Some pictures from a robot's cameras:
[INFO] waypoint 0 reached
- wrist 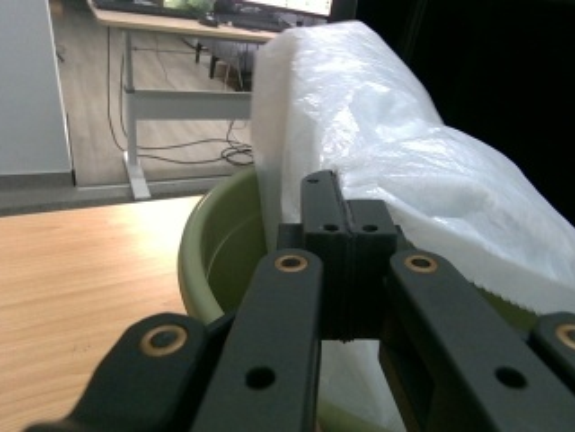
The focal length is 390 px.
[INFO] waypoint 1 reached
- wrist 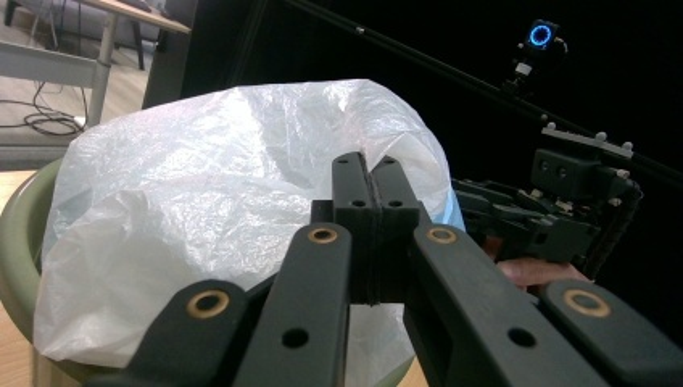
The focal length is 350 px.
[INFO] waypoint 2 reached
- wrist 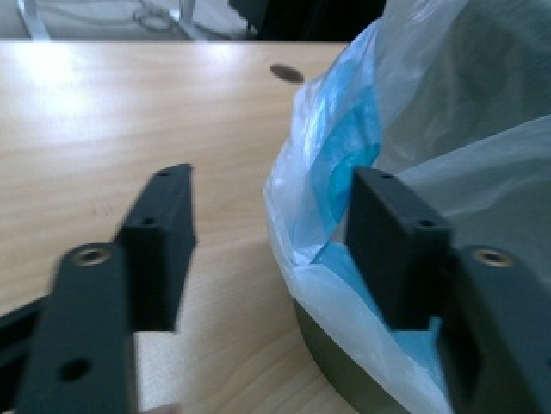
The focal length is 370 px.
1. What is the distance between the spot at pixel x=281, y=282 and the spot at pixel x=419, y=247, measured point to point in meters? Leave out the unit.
0.189
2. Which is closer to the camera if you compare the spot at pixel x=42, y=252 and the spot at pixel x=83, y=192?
spot at pixel x=42, y=252
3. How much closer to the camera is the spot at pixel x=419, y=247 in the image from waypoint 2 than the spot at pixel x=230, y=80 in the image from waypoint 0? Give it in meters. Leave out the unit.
3.539
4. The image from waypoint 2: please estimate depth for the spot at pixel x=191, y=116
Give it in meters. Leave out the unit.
0.360
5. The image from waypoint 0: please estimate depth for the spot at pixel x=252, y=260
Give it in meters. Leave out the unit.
0.256
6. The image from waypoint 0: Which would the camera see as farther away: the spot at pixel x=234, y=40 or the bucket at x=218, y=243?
spot at pixel x=234, y=40
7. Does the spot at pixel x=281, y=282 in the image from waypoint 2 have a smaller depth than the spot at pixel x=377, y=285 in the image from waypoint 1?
no
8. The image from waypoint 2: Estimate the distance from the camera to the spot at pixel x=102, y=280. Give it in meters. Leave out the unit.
0.068
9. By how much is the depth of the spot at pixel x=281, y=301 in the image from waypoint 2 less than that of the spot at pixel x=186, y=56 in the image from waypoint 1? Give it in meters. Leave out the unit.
1.404
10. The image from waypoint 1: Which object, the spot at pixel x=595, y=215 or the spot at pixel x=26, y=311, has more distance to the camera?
spot at pixel x=595, y=215
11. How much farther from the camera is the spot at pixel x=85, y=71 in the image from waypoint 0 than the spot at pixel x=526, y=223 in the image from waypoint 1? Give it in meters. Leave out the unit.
3.095
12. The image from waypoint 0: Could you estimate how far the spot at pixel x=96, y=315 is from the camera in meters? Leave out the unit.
0.381
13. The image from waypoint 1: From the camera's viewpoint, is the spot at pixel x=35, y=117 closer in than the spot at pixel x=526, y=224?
no
